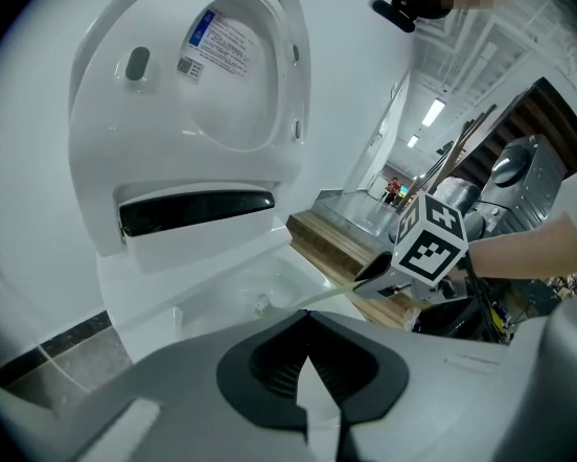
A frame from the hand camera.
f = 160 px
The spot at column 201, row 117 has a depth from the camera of eight inches.
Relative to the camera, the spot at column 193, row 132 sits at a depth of six inches.
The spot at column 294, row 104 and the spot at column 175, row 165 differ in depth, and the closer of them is the spot at column 175, row 165.
